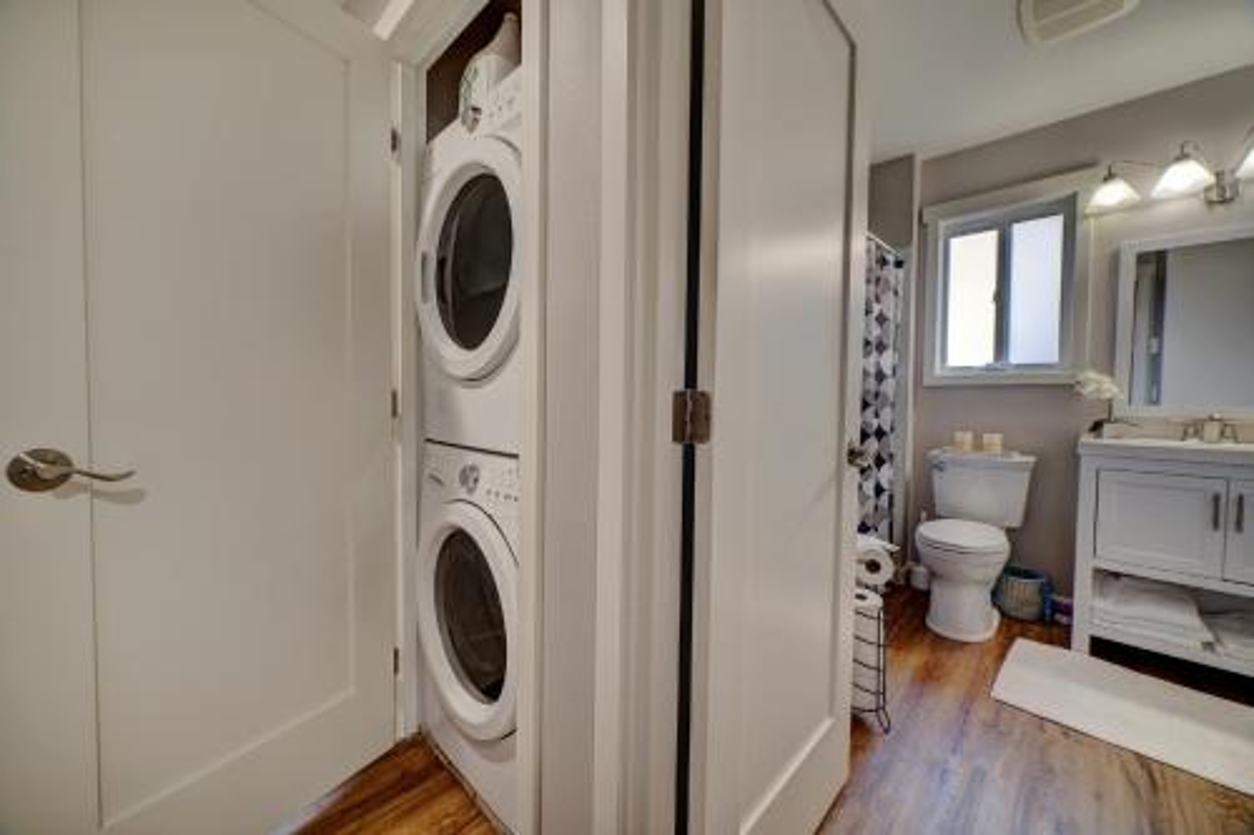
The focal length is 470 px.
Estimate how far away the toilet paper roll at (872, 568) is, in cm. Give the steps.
Endpoints: (855, 571), (894, 571)
Physical span ≈ 12.7 cm
Span in pixels = 894 - 855 = 39 px
Depth = focal length × physical span / span in pixels = 470 × 12.7 / 39 = 153.1 cm
